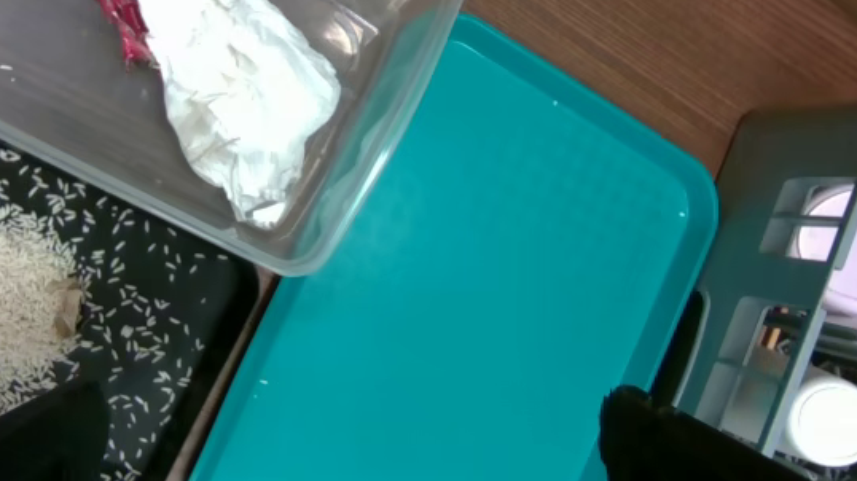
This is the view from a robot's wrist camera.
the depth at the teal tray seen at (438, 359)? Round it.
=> about 15 in
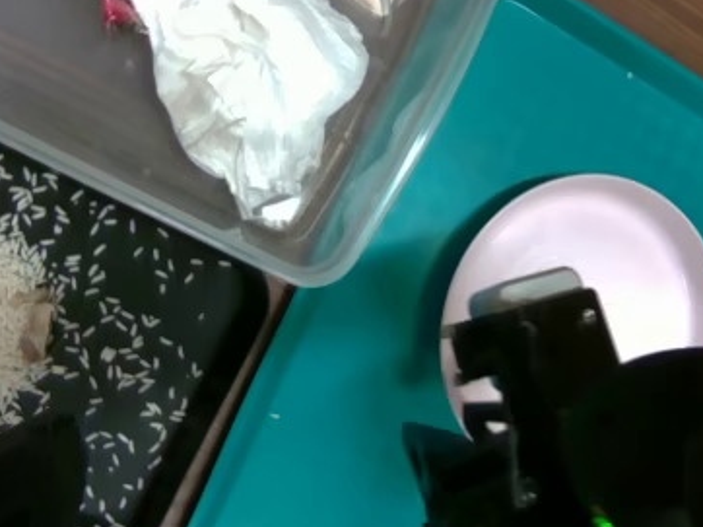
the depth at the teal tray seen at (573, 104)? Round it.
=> about 15 in
